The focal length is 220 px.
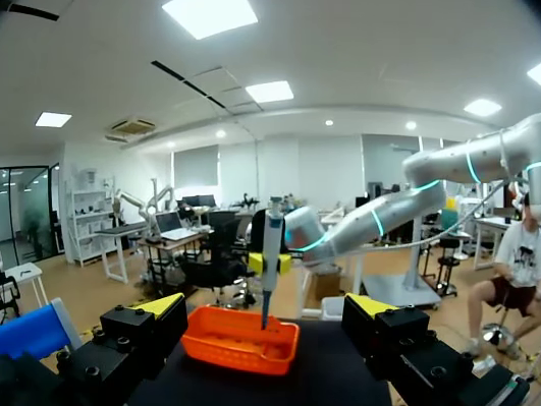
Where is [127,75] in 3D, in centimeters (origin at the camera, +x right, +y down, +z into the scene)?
(-159.7, -150.1, 175.2)

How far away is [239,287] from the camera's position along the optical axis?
245.1cm

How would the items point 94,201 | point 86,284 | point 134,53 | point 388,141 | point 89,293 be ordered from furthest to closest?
1. point 388,141
2. point 94,201
3. point 86,284
4. point 89,293
5. point 134,53

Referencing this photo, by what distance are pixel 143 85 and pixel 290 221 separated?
2.725m

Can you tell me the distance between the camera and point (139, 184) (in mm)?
5021

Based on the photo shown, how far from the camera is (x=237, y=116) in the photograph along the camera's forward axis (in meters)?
3.752

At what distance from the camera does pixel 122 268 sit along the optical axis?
7.990 ft

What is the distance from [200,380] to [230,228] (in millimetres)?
1630

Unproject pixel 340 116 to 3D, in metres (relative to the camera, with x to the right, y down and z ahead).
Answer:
(1.321, -1.640, 3.696)

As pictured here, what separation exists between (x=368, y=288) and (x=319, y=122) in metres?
3.279

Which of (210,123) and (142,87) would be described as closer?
(142,87)

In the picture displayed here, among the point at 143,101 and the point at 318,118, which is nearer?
the point at 143,101

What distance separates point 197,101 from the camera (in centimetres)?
295.2

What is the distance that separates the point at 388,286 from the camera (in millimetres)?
2021

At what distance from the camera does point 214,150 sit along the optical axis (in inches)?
222.95

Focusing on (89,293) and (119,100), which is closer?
(89,293)

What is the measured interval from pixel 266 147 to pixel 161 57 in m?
3.701

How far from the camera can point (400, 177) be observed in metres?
4.666

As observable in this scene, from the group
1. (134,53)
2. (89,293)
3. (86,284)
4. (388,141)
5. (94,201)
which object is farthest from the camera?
(388,141)

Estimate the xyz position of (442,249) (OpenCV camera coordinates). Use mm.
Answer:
(3406, 844, 3191)

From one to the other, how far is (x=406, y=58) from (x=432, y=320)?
2.704 metres

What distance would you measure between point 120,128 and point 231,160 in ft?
9.808

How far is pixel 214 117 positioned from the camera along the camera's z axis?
3832 mm
